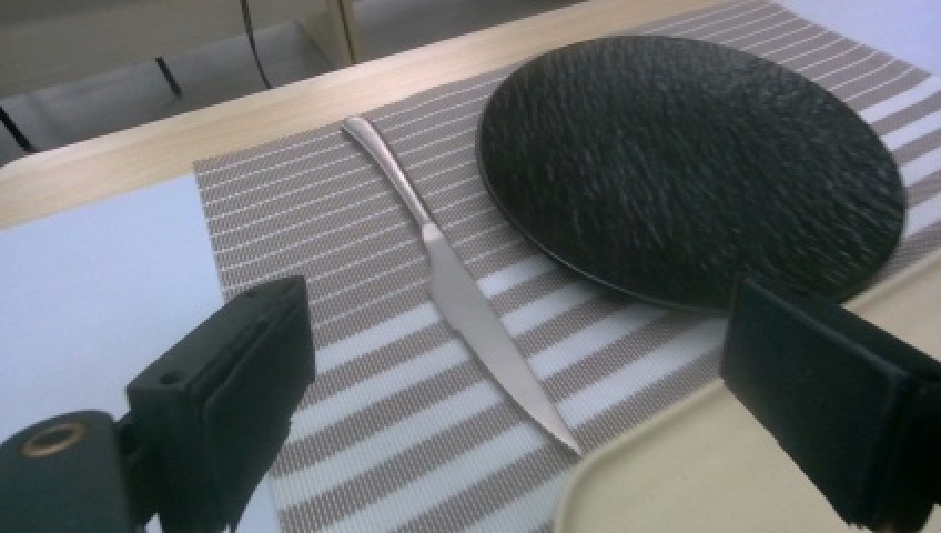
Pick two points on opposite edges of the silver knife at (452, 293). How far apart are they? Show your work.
Physical span ~ 2.1 cm
Opposite edges: (436, 304), (473, 280)
Apparent span = sqrt((473 - 436)**2 + (304 - 280)**2) = 44 px
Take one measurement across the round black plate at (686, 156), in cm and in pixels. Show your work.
Physical span ~ 20.2 cm
Opposite edges: (478, 138), (905, 209)
Apparent span = sqrt((905 - 478)**2 + (209 - 138)**2) = 433 px
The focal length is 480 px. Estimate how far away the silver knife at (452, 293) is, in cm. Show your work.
Depth = focal length * physical span / apparent span = 480 * 2.1 / 44 = 22.9 cm
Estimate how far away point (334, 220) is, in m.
0.251
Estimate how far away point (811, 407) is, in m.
0.074
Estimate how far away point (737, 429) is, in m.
0.180
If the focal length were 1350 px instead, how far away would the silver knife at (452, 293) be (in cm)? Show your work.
Depth = focal length * physical span / apparent span = 1350 * 2.1 / 44 = 64.4 cm
